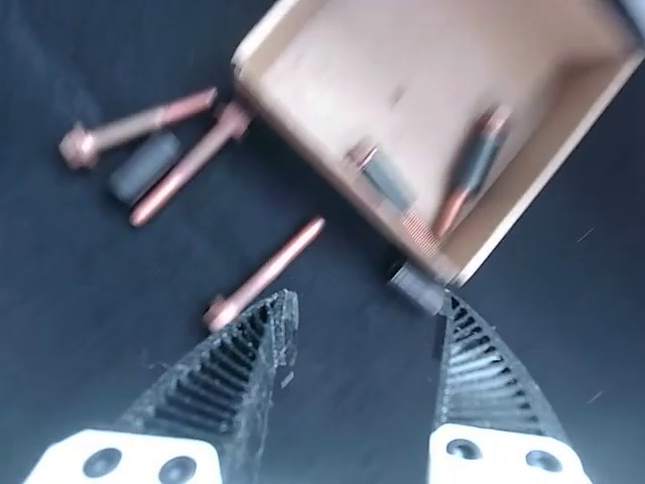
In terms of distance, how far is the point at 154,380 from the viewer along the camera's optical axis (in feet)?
0.781

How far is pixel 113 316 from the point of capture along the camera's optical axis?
23.4 centimetres

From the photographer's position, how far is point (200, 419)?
0.281 feet

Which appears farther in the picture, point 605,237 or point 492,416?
point 605,237

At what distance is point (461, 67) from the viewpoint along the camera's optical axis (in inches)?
10.63

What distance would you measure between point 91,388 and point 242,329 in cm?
16.5

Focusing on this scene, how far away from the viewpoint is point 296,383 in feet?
0.830

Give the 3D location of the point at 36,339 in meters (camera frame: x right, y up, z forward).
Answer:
(-0.148, -0.048, 0.227)

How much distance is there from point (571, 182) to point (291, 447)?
23.2 cm

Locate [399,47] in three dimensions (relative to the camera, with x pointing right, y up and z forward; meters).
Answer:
(0.038, 0.112, 0.262)

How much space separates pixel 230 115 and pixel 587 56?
8.36 inches

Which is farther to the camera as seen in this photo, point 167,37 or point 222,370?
point 167,37

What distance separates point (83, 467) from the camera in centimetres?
6.9

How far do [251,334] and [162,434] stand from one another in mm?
34

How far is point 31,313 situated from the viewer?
22.6 centimetres

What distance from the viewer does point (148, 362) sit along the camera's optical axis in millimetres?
237

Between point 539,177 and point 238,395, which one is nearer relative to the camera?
point 238,395

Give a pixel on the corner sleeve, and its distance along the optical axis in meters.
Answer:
(415,284), 0.255 meters
